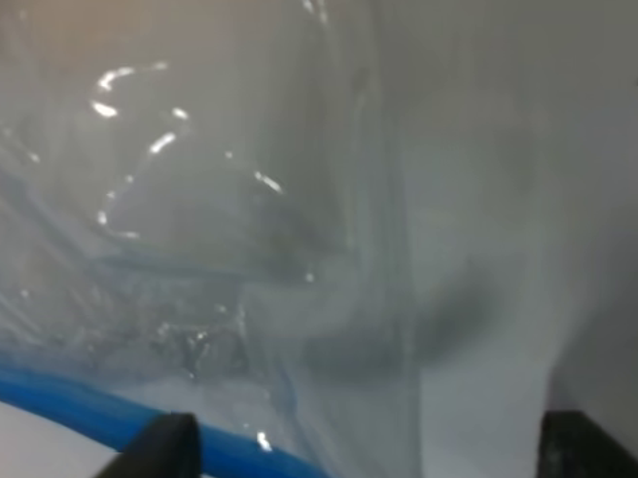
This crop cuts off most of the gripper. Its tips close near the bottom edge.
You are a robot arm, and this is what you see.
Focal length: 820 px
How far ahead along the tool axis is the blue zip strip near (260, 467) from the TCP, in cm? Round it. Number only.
3
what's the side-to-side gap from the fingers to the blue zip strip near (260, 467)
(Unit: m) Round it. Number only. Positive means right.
-0.02
